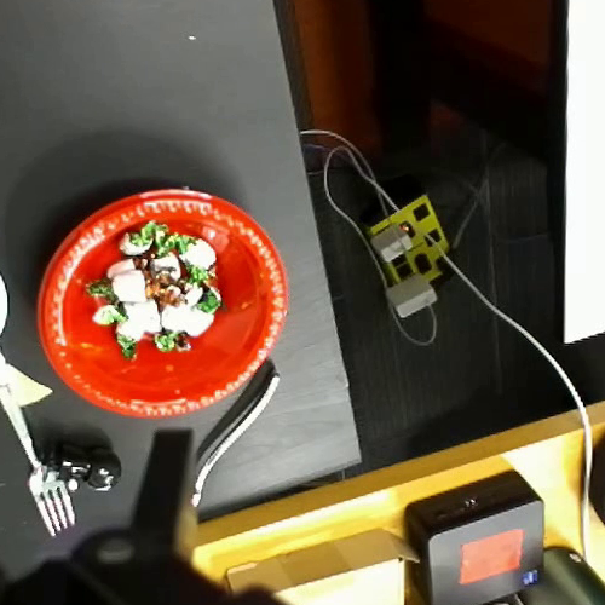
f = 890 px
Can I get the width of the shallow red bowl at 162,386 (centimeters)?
18 centimeters
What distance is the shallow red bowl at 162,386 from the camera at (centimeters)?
69 centimeters
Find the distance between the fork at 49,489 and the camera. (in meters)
0.75 meters
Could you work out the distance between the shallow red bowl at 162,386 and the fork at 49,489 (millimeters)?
150 millimeters
